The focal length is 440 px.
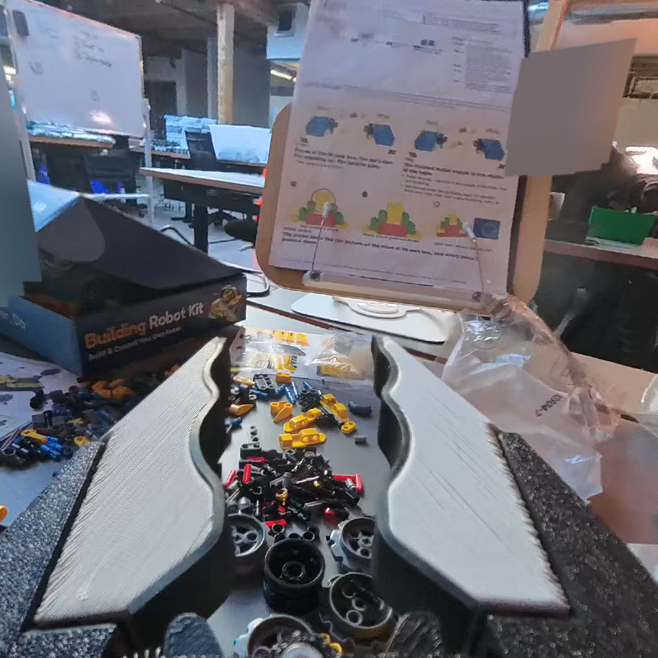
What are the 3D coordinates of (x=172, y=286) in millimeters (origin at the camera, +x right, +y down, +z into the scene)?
(-163, -39, 459)

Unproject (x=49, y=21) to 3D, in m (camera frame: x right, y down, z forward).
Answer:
(-1.632, -1.740, 2.748)

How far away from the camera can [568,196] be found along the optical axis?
73.84 inches

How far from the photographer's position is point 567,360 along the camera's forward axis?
351mm

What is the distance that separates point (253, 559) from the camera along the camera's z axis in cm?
21.1

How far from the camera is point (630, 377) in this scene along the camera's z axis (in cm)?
55.1

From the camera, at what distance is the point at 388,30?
0.639m

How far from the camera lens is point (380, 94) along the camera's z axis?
0.593 meters

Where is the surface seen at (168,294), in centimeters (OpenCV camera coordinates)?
(-16.6, -3.1, 45.2)

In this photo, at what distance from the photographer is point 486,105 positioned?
0.594m

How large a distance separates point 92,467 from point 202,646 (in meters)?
0.043

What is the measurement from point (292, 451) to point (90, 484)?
0.821 feet

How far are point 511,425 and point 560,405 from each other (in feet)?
0.124

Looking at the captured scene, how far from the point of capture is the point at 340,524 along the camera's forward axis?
0.801 feet

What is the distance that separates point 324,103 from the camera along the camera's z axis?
0.583 meters

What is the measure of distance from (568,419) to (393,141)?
400mm
